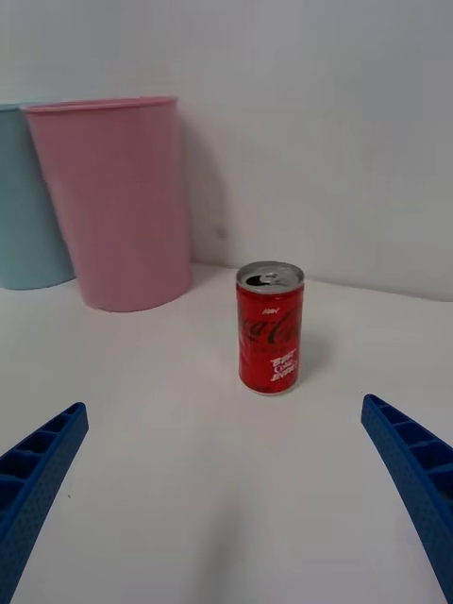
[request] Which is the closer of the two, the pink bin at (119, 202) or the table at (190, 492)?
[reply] table
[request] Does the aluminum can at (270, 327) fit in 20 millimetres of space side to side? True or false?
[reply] false
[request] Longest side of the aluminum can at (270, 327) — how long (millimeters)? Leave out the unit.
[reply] 111
